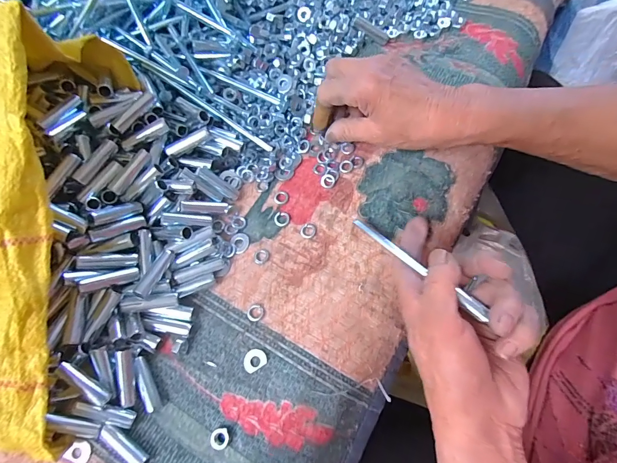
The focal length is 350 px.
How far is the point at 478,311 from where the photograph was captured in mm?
242

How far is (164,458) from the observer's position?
25.5 centimetres

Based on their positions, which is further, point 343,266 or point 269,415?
point 343,266

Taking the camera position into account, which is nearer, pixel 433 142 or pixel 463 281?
pixel 463 281

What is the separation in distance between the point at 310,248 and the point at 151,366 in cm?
16.0

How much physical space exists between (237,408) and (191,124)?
243mm

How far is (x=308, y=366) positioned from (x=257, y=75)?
0.905ft

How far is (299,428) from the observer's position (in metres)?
0.264

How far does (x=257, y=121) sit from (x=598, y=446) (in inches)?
14.37

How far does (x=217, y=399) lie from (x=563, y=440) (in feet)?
0.857

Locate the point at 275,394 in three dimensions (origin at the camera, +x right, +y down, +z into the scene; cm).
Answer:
(-2.5, 12.3, 26.7)

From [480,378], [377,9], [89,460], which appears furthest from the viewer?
[377,9]

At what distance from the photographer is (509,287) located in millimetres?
232

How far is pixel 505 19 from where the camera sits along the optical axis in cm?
37.2

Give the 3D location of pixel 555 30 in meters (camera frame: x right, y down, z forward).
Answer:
(0.368, -0.300, 0.527)

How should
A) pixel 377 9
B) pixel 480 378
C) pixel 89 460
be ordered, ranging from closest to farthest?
pixel 480 378, pixel 89 460, pixel 377 9

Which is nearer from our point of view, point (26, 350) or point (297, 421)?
point (26, 350)

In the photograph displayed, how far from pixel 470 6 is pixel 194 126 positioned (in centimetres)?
32.8

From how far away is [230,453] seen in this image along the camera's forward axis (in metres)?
0.253

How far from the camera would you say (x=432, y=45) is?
0.375 m

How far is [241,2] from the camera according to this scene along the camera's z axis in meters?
0.374

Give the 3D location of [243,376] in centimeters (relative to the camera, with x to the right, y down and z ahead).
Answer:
(-5.1, 11.2, 27.4)

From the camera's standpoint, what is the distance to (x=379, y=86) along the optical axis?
0.916 ft
